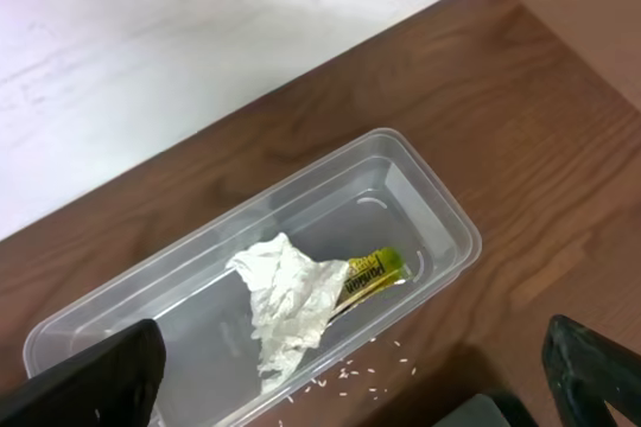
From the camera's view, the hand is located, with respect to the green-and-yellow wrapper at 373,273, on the left.
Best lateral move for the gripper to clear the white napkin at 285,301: right.
